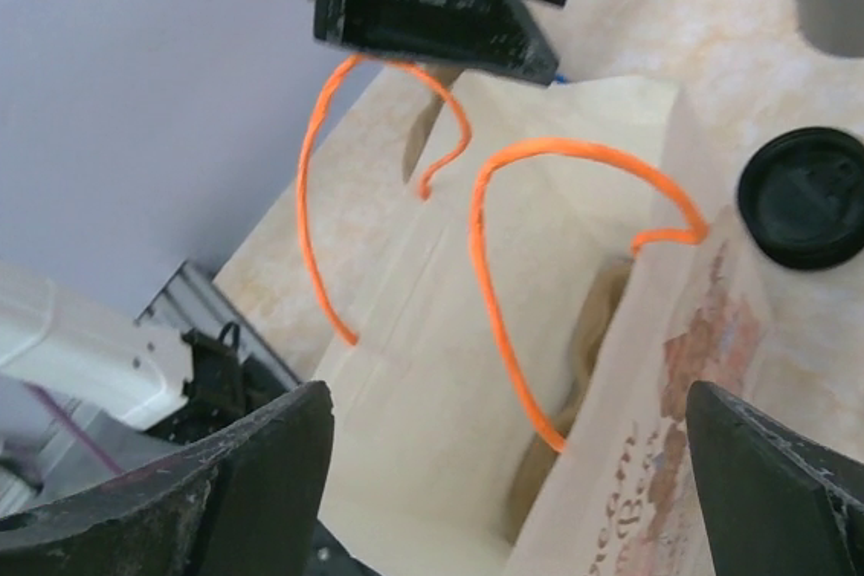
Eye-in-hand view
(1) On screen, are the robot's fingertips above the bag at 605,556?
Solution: yes
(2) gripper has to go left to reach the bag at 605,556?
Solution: no
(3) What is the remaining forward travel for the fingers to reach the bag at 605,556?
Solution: 18 mm
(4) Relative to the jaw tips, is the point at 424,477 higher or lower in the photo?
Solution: lower
